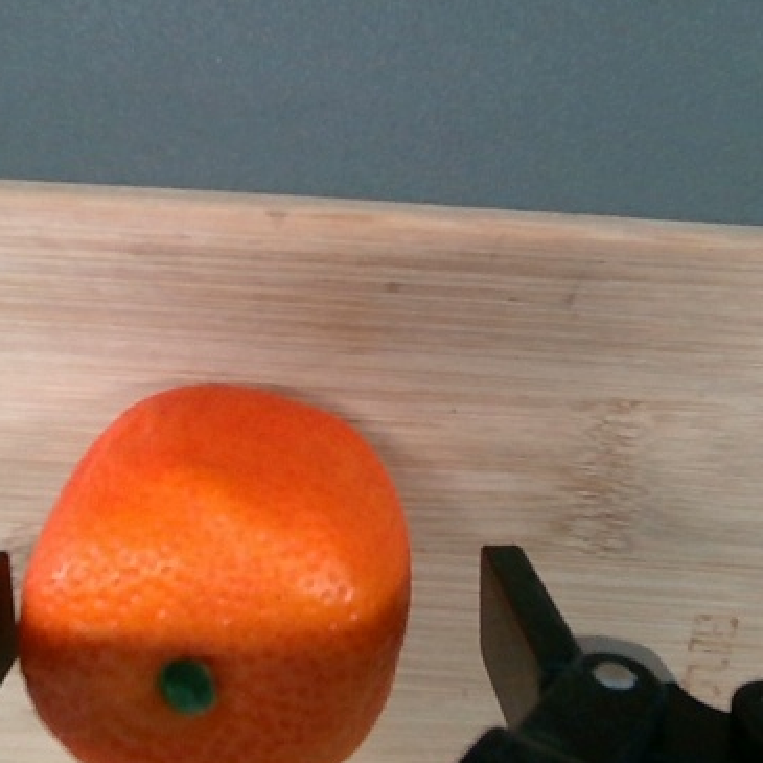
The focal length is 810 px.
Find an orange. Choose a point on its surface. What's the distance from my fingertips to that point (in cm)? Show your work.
Where the fingertips would meet: at (250, 601), depth ≈ 16.4 cm
Orange: at (220, 580), depth ≈ 12.2 cm
Forward = object depth - fingertip depth = 12.2 - 16.4 = -4.2 cm
Right of the fingertips ≈ -0.2 cm
Down from the fingertips ≈ -1.9 cm
Total distance = √(forward² + right² + down²) = √((-4.2)² + (-0.2)² + (-1.9)²) = 4.6 cm
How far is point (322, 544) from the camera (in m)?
0.13
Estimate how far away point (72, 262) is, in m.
0.16
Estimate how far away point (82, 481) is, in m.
0.14
